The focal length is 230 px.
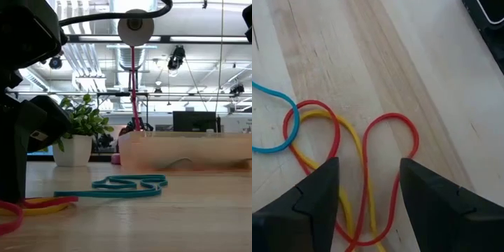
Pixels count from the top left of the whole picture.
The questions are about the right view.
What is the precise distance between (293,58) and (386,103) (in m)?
0.06

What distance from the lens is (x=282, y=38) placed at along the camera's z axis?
119 millimetres

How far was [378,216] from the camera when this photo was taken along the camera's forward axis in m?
0.11

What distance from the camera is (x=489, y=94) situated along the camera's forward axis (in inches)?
6.19

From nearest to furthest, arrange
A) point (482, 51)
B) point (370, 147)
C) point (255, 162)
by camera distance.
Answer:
1. point (255, 162)
2. point (370, 147)
3. point (482, 51)

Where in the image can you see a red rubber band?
(393, 115)

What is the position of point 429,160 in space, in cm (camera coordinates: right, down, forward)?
(2.7, 1.9, 12.6)

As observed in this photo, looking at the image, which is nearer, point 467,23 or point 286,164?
point 286,164

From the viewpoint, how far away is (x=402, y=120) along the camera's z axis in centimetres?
12.8

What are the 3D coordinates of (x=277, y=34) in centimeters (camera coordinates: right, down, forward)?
(-5.5, -5.0, 11.9)

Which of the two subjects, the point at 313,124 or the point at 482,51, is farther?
the point at 482,51

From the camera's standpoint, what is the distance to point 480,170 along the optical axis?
0.446ft

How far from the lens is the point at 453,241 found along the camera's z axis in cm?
6.5

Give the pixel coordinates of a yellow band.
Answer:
(353, 131)

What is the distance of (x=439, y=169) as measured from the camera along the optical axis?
4.99 inches

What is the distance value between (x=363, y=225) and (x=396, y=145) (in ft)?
0.14

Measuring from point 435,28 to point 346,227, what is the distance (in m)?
0.14

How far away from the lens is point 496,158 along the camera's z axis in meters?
0.14

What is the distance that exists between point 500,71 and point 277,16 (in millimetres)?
150
